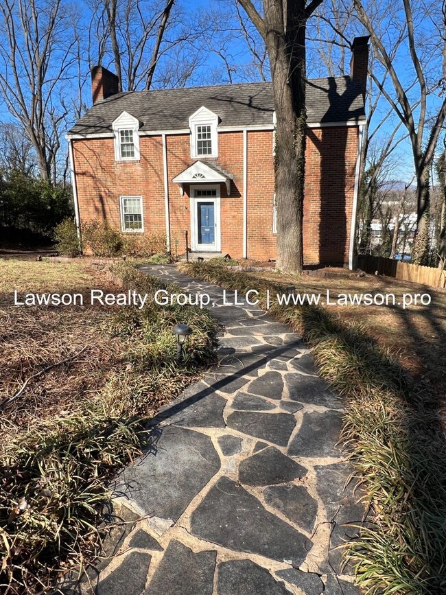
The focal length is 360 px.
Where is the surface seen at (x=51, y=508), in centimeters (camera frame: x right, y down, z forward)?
(-91, 112, 189)

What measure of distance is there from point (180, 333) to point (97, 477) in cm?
160

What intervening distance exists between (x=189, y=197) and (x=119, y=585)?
13.2m

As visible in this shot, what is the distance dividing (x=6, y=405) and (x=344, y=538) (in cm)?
255

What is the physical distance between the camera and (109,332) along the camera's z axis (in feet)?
14.5

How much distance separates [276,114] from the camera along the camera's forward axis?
968 cm

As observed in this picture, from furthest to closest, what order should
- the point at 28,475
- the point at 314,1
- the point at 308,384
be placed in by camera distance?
the point at 314,1, the point at 308,384, the point at 28,475

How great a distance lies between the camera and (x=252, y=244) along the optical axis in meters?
13.4

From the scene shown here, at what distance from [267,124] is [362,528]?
42.5 feet

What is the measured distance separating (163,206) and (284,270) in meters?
6.15

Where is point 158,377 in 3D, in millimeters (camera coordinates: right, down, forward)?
(-628, 771, 3453)

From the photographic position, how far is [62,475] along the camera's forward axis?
2.06m

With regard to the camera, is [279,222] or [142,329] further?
[279,222]

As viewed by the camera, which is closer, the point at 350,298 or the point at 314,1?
the point at 350,298

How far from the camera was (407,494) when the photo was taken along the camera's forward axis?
2029 millimetres

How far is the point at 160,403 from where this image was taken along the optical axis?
3152mm

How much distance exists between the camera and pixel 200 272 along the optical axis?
356 inches

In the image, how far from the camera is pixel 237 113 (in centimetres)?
1334

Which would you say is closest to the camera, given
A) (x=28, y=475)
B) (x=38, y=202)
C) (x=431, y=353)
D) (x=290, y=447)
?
(x=28, y=475)

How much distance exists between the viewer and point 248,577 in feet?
5.65

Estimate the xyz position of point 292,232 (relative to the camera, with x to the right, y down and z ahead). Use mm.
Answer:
(1972, -1827, 10094)

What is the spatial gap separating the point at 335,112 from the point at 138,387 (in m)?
12.5

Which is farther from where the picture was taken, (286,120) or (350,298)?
(286,120)
